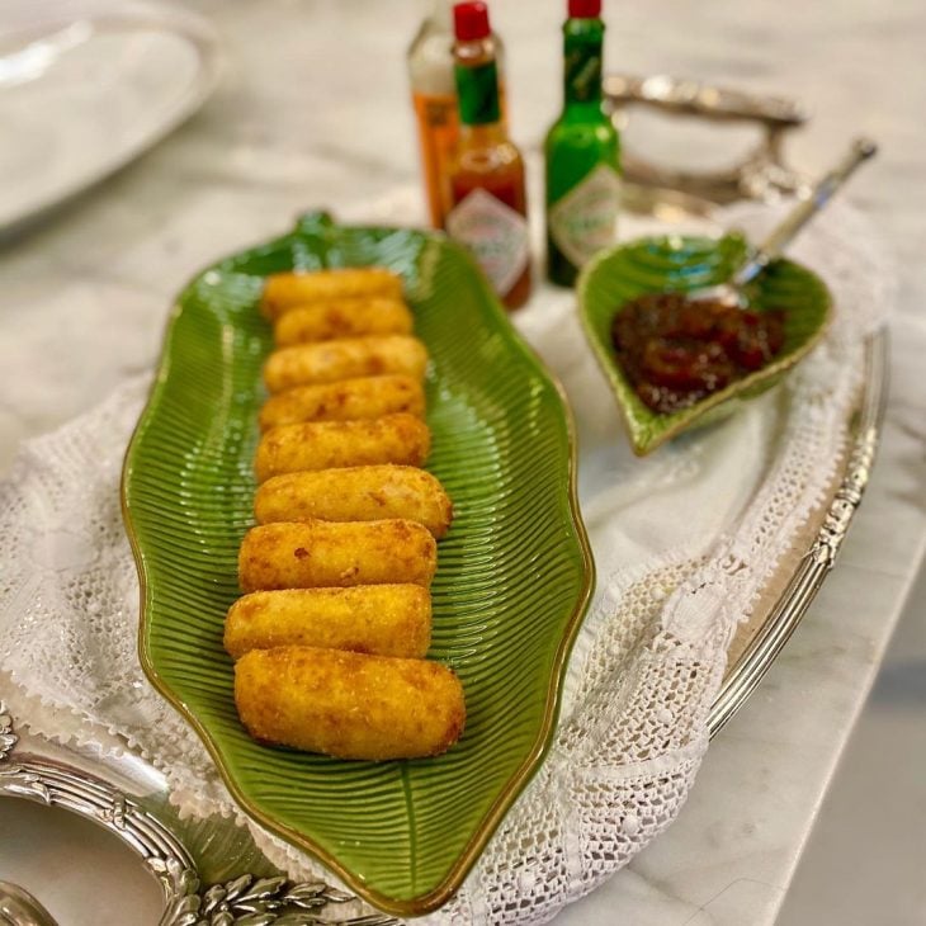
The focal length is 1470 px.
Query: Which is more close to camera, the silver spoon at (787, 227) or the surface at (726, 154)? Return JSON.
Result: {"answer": "silver spoon at (787, 227)"}
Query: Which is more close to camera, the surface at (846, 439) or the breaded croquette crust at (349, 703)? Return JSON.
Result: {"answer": "breaded croquette crust at (349, 703)"}
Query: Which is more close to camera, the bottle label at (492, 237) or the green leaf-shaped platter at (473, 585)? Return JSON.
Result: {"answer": "green leaf-shaped platter"}
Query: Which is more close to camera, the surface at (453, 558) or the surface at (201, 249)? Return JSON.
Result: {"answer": "surface at (453, 558)"}
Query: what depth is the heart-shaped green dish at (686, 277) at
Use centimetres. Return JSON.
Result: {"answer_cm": 63.4}
